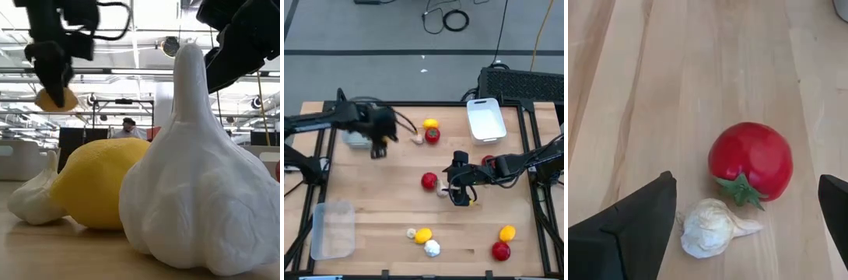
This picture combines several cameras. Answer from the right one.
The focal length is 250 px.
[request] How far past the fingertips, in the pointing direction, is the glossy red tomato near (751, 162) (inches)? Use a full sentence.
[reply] The gripper's remaining advance to be level with the glossy red tomato near (751, 162) is 2.9 in.
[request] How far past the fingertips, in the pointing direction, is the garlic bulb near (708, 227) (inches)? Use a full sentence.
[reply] The gripper's remaining advance to be level with the garlic bulb near (708, 227) is 2.0 in.
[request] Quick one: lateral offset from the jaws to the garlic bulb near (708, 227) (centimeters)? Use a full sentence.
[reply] For the fingers to line up with the garlic bulb near (708, 227), the hand should shift 2.4 cm to the left.
